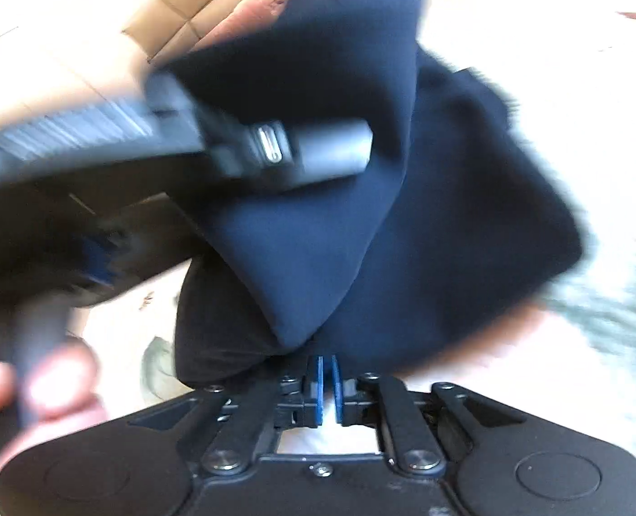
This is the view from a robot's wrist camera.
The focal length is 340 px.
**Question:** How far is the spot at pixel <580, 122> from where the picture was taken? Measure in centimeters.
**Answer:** 15.6

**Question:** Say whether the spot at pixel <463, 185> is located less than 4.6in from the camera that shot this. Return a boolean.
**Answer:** False

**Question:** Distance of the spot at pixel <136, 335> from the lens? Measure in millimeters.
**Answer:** 396

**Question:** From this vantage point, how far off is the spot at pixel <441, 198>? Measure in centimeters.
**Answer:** 18.8

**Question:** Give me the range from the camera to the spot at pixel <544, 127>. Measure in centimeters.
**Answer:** 17.4

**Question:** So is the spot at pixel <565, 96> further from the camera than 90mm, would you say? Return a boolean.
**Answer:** True

